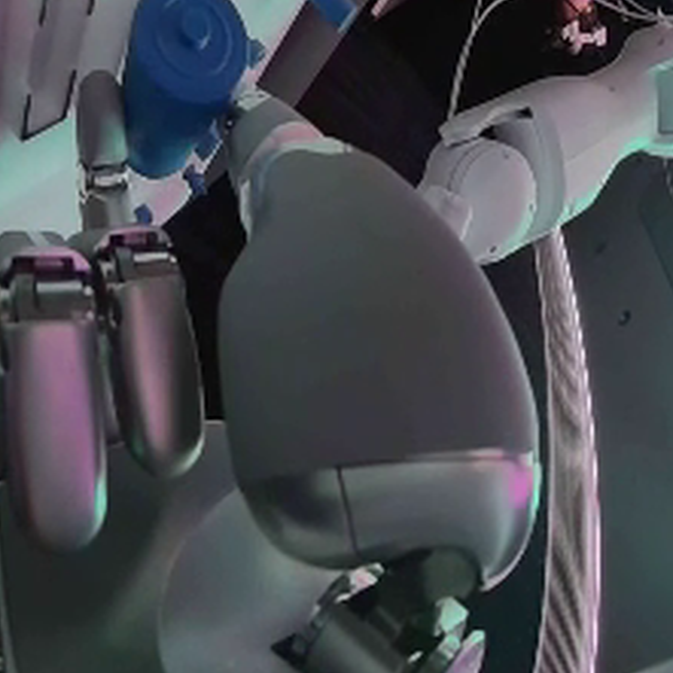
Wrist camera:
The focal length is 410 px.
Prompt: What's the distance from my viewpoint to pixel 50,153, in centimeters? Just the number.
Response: 12.2

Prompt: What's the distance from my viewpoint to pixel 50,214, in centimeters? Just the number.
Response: 15.7

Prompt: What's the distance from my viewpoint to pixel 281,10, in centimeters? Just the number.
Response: 22.4

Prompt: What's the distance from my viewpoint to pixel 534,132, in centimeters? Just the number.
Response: 32.0

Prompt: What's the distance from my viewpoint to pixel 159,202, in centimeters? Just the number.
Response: 32.5

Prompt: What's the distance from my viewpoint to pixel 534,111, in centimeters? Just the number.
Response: 31.8

